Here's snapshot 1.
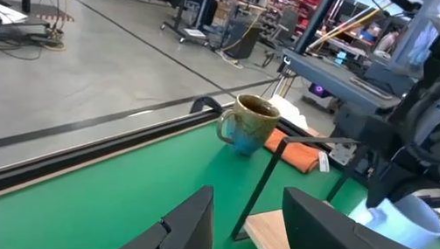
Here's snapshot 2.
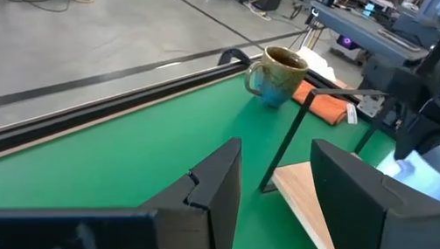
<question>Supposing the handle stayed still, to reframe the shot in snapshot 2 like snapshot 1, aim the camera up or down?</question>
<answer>up</answer>
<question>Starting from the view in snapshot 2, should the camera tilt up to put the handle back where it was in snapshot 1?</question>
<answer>yes</answer>
